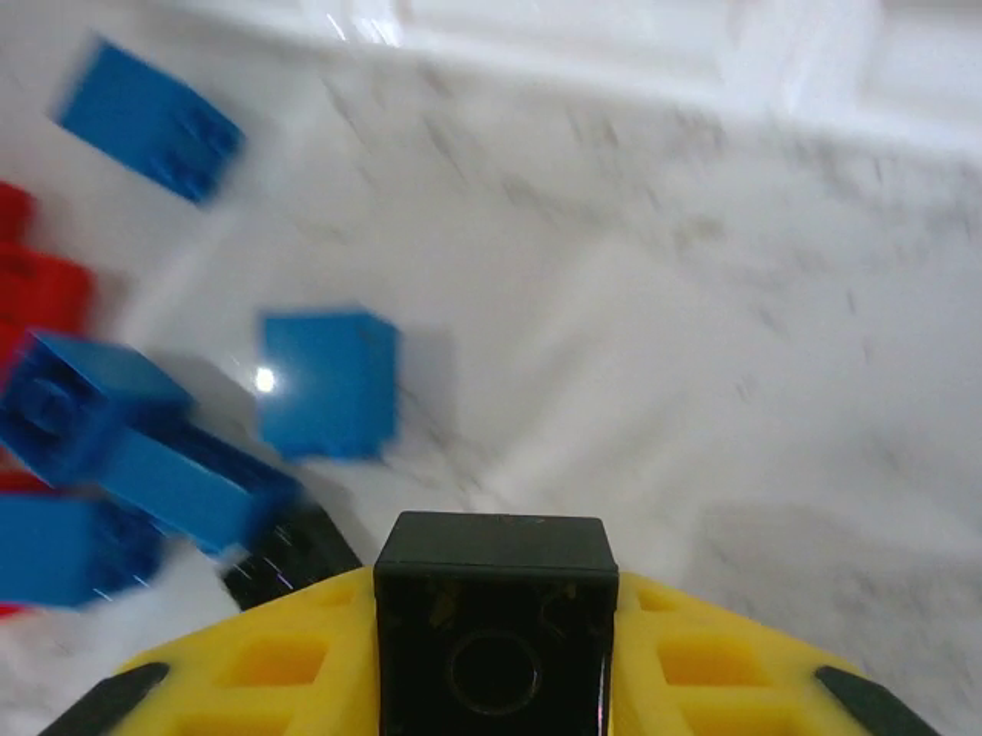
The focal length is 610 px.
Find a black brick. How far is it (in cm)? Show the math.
Location: (494, 591)
Endpoints: (378, 624), (612, 624)
Size in the image = 612 - 378 = 234 px
Actual size ~ 2.9 cm
Distance from the camera = focal length * actual size / size in the image = 610 * 2.9 / 234 = 7.6 cm
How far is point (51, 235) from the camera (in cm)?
22.5
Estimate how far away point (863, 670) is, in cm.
16.6
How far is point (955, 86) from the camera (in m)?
0.139
